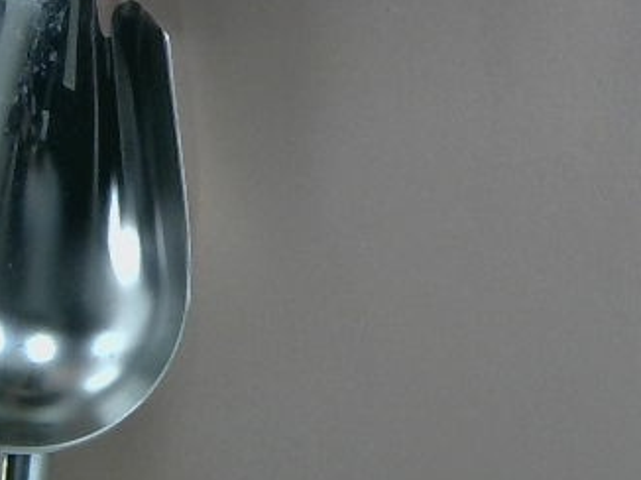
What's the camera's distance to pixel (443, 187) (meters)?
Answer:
~0.33 meters
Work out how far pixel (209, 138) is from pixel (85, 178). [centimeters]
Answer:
~5 centimeters
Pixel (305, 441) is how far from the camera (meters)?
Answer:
~0.35 meters
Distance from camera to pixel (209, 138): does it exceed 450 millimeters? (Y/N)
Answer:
N
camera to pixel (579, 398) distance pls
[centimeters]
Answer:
~35 centimeters
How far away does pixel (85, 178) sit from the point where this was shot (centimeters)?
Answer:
~29 centimeters
